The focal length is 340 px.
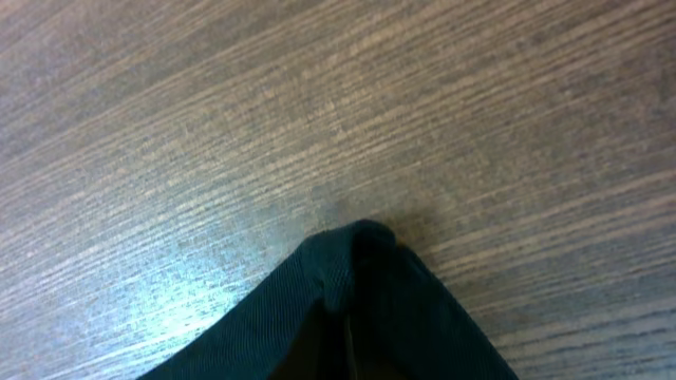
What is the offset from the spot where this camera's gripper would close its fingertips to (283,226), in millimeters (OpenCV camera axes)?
(-18, -22, 24)

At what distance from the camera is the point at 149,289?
0.434 feet

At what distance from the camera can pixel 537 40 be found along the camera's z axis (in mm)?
103

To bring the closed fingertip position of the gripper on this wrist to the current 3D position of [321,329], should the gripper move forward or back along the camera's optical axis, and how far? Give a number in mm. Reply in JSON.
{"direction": "back", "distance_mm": 23}

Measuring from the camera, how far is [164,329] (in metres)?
0.127

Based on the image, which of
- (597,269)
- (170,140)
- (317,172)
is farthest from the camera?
(170,140)

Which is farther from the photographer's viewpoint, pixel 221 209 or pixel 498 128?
pixel 221 209

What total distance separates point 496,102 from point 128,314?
0.154 m

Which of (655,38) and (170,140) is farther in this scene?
(170,140)

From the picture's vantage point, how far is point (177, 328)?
0.412ft

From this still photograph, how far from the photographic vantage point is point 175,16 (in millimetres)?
151

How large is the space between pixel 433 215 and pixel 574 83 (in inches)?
2.18

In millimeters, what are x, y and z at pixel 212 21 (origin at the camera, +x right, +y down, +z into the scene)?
(-52, -71, 144)

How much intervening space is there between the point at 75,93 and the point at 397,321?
0.179 metres

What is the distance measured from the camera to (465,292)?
0.322ft

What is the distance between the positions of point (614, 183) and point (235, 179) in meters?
0.118

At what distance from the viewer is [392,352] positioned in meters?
0.097

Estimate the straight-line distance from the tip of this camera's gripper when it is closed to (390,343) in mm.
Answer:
19

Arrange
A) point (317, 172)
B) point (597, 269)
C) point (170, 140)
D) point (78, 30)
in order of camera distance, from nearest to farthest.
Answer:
point (597, 269) < point (317, 172) < point (170, 140) < point (78, 30)

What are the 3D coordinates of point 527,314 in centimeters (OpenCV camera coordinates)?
(5.2, 3.4, 9.3)

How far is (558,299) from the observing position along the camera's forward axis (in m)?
0.091

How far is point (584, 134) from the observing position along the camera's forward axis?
95 mm

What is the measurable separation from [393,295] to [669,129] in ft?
0.280

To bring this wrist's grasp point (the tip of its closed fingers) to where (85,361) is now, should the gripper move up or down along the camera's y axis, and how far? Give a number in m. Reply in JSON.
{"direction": "down", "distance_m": 0.035}

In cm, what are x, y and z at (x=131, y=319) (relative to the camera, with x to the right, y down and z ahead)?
(-8.0, 5.1, 13.3)

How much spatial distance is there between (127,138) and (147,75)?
0.097 feet
